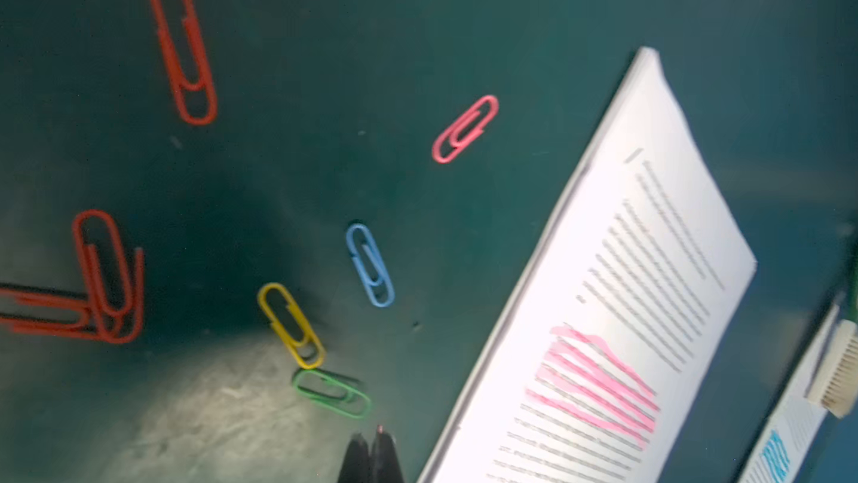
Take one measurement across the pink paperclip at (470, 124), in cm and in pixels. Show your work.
Actual size ≈ 2.9 cm
Endpoints: (433, 158), (497, 100)
Apparent size = √((497 - 433)² + (158 - 100)²) = 86 px
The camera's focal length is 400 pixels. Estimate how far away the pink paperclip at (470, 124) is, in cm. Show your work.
Distance from the camera = focal length × actual size / apparent size = 400 × 2.9 / 86 = 13.5 cm
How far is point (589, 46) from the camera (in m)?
0.147
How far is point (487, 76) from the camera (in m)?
0.128
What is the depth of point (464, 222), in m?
0.137
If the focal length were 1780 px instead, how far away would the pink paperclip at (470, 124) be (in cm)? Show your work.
Distance from the camera = focal length × actual size / apparent size = 1780 × 2.9 / 86 = 60.0 cm
